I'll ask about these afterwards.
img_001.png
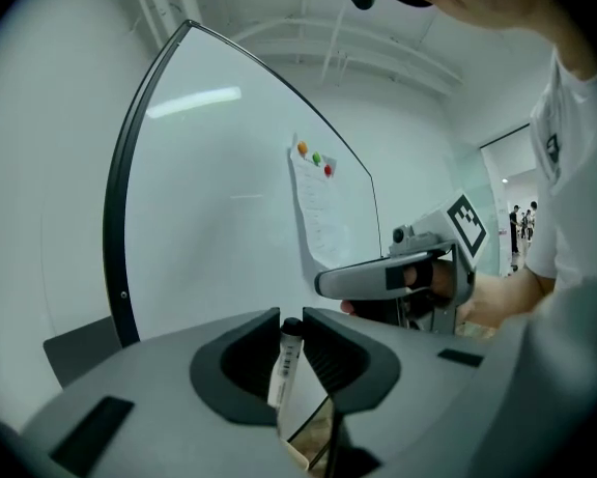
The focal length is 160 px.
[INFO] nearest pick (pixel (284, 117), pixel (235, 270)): Pixel (235, 270)
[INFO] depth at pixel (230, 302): 17.3 centimeters
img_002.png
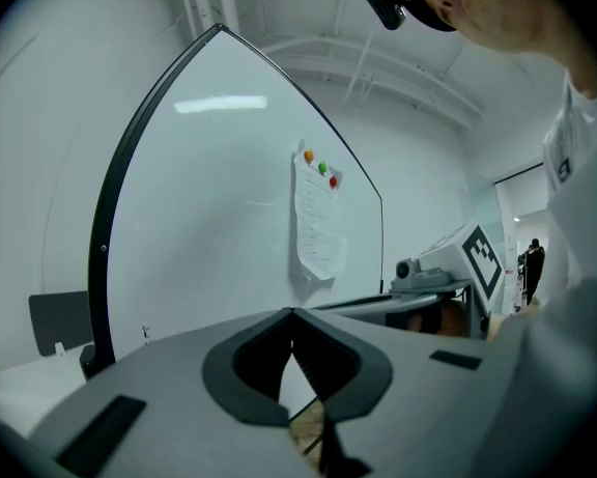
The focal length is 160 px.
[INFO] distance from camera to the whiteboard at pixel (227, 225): 19.1 centimeters
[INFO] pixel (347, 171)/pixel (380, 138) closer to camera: Pixel (347, 171)
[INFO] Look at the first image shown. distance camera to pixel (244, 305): 18.8 centimeters
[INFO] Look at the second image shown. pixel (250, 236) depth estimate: 21.9 centimeters
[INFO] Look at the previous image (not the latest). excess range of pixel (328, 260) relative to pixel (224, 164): 15.5 centimeters
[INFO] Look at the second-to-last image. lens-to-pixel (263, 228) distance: 22.3 centimeters
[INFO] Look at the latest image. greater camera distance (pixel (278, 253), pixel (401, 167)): Pixel (401, 167)
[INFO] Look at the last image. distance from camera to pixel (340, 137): 50.8 centimeters
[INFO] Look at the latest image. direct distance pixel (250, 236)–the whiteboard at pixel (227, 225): 3.9 centimeters
